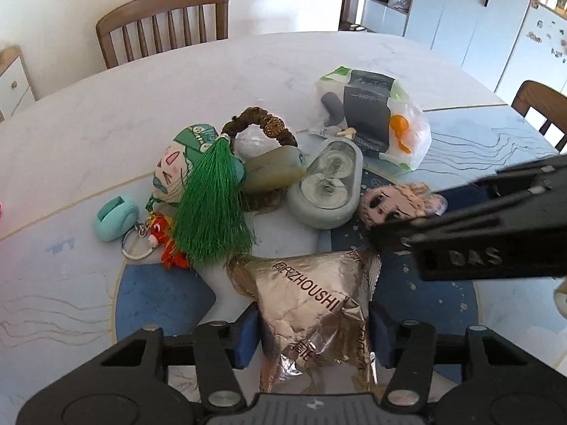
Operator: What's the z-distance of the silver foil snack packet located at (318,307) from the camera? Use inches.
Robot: 4.9 inches
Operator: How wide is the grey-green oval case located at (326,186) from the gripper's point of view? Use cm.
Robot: 4.2 centimetres
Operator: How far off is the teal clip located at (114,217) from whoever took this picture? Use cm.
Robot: 17.8 centimetres
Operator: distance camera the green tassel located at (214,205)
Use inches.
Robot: 6.7 inches
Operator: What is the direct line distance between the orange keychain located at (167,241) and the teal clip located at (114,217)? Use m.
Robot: 0.045 metres
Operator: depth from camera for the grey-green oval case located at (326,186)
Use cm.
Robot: 19.9 centimetres
